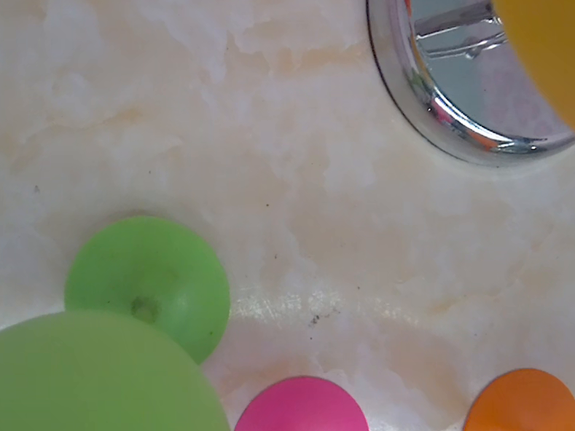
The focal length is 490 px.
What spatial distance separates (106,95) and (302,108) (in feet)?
0.303

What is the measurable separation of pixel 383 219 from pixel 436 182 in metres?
0.034

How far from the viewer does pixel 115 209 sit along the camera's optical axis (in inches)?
8.77

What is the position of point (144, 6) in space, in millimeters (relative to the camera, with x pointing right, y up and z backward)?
(-66, 87, -229)

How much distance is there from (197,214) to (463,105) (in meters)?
0.137

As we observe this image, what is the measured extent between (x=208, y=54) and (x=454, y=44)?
0.382ft

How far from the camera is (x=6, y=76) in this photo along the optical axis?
0.696ft

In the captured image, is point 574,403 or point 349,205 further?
point 574,403

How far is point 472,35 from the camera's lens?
25.3 cm

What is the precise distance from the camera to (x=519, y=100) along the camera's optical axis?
0.259 metres

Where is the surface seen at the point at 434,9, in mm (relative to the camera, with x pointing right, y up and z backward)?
(67, 89, -250)

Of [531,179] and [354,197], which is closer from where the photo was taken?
[354,197]

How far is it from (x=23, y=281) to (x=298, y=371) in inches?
5.43

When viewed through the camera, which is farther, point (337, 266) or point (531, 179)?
point (531, 179)

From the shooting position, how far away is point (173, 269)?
227mm

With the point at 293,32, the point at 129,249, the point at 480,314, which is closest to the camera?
the point at 129,249

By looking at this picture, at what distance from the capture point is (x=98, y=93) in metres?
0.222

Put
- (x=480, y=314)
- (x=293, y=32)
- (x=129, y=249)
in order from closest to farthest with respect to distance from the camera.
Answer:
(x=129, y=249) → (x=293, y=32) → (x=480, y=314)

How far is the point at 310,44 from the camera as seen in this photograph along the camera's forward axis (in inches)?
9.78

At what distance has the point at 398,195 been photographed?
0.259 meters

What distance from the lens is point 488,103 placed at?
0.835 feet

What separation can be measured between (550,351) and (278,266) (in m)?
0.164

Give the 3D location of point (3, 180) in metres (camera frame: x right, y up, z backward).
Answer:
(-0.127, 0.014, -0.210)
